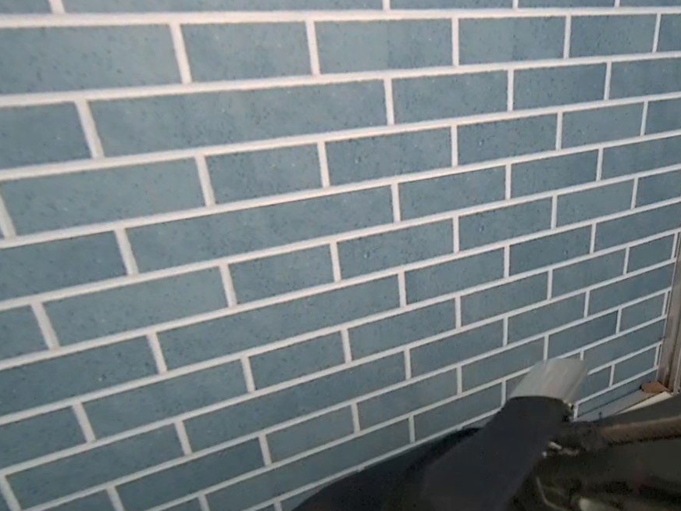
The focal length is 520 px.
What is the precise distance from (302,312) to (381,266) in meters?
0.08

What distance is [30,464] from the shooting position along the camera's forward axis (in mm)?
456

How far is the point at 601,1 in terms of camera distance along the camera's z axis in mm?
500

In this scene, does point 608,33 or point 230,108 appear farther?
point 608,33

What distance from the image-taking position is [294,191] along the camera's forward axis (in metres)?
0.46

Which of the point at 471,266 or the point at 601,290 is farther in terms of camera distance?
the point at 601,290

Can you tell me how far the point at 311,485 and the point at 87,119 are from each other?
37.5 centimetres

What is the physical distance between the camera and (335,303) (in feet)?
1.66

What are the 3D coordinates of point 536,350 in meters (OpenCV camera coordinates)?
(0.246, 0.113, 0.620)

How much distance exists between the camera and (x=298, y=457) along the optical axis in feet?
1.79

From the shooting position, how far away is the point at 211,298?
0.46m

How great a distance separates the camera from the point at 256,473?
1.740ft

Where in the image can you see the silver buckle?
(554, 381)

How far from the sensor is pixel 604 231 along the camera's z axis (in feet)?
1.96

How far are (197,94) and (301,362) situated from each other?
0.759 feet

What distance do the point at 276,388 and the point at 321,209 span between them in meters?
0.16

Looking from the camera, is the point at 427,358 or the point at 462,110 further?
the point at 427,358

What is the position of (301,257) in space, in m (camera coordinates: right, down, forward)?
(-0.030, 0.004, 0.479)
